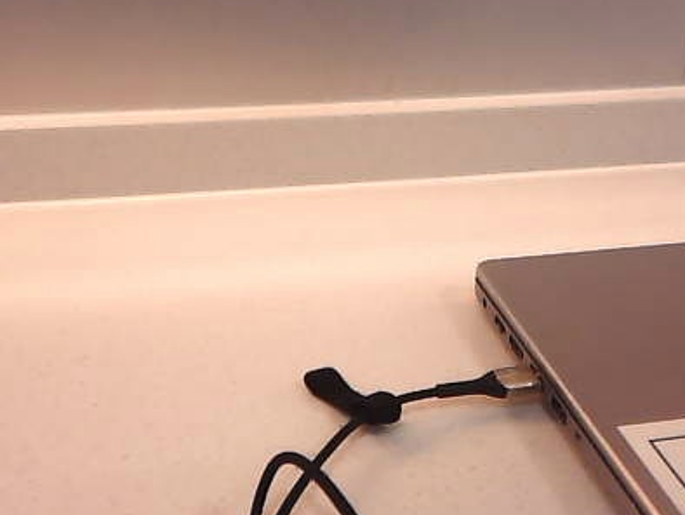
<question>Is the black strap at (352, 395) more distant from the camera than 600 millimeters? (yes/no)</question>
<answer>No</answer>
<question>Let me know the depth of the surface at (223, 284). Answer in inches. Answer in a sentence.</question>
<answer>The surface at (223, 284) lies at roughly 15.8 inches from the camera.</answer>
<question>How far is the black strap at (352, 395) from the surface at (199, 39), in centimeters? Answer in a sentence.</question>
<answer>Going straight from the black strap at (352, 395) to the surface at (199, 39) covers 27.3 centimeters.</answer>
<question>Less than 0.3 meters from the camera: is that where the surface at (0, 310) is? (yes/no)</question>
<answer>No</answer>
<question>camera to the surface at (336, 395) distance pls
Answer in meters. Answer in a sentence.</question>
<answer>Measured from the camera, the surface at (336, 395) is 0.308 meters away.</answer>
